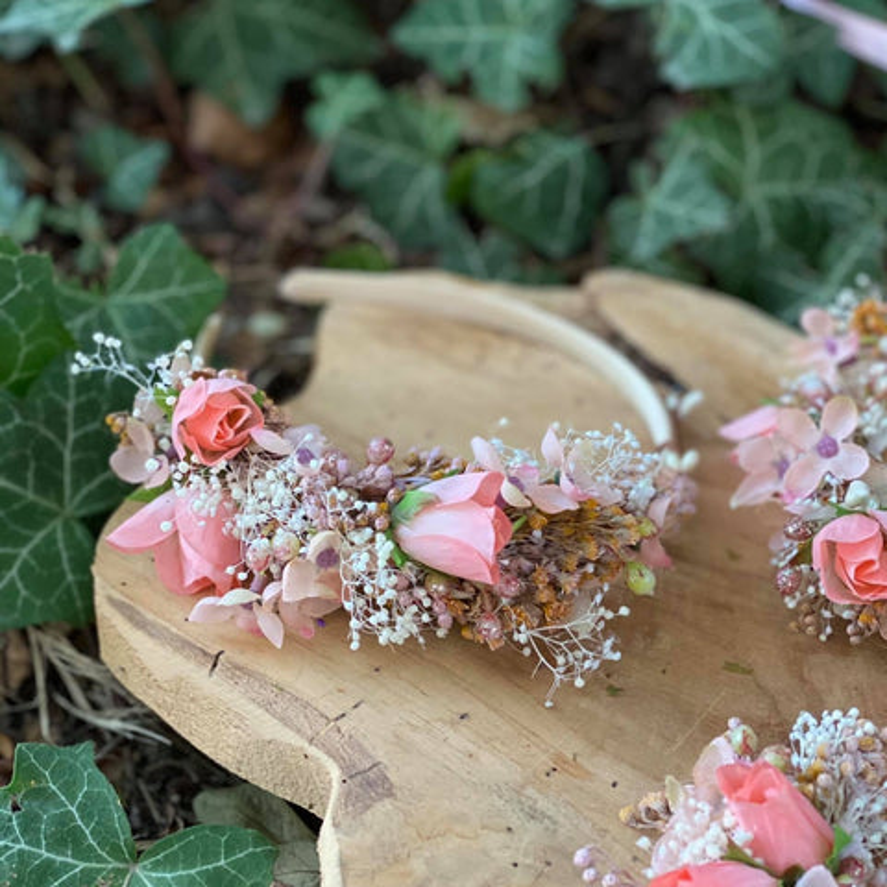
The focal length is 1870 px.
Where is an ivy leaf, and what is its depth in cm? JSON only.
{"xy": [777, 170], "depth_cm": 68.3}
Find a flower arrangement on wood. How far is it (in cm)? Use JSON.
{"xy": [383, 520], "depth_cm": 45.1}
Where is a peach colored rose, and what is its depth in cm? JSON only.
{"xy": [182, 544], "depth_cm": 46.6}
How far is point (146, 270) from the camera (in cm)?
54.6
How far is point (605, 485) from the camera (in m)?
0.470
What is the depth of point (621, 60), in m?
0.777
